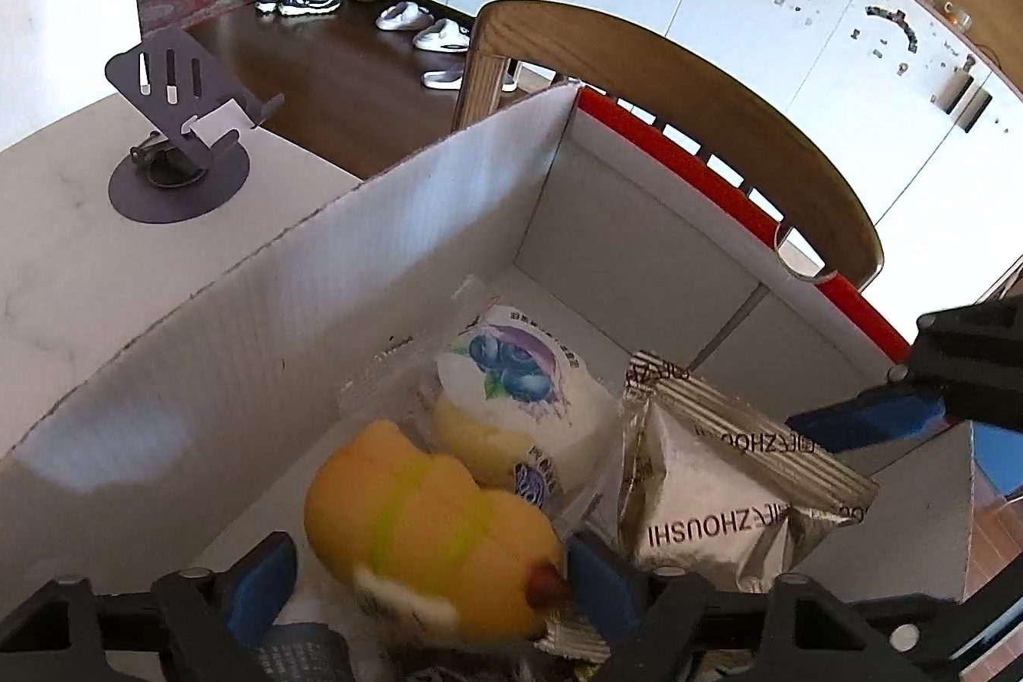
In this photo, the way the yellow squishy toy near (431, 531) must go, left or right, to reach the dark phone stand near (179, 133) is left.
The position of the blueberry bun packet near (516, 386), relative to the yellow squishy toy near (431, 531) in the camera's left/right, up/down and forward/back directions, is 2.7cm to the right, 3.7cm up and 4.9cm forward.
direction to move the white cardboard box near (255, 324) to reach the blueberry bun packet near (516, 386), left or right: right
toward the dark phone stand near (179, 133), the camera-relative depth direction for the white cardboard box near (255, 324): farther
In image terms, the vertical direction the dark phone stand near (179, 133) must move to reach the yellow squishy toy near (431, 531) is down.
Looking at the image, the yellow squishy toy near (431, 531) is positioned relative to the white cardboard box near (255, 324) in this vertical direction: down.
